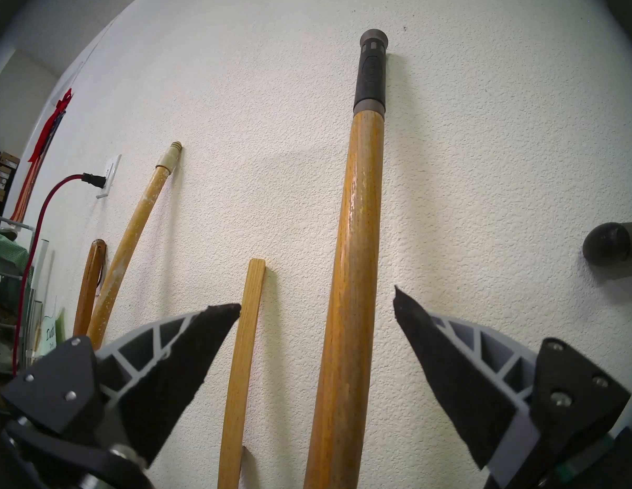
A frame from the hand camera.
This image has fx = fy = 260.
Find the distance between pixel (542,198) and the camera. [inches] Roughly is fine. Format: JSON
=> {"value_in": 9}
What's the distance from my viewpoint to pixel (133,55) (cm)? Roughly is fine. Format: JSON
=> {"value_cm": 81}
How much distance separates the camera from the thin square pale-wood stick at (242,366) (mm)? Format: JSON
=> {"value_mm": 260}
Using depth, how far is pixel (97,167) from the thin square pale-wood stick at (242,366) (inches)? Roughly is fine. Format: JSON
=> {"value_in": 30}
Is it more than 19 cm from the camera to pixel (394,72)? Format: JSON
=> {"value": true}
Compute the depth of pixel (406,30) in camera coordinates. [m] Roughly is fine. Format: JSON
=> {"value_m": 0.34}
